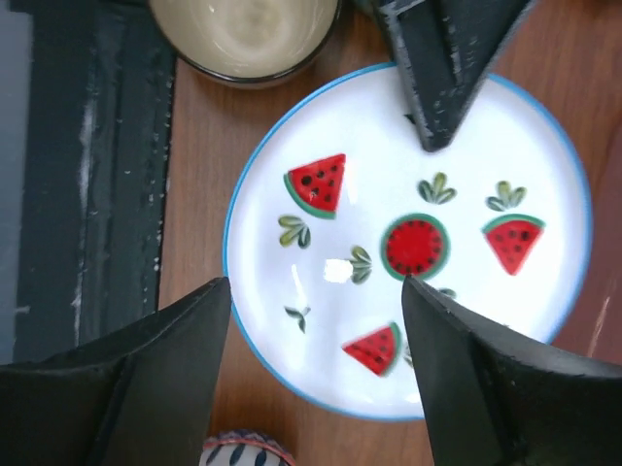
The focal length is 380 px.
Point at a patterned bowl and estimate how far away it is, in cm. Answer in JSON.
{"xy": [240, 447], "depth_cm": 27.9}
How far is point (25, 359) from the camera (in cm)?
31.3
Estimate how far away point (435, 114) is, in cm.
18.8
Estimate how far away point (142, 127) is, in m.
0.309
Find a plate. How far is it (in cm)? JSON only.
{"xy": [325, 305], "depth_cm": 24.2}
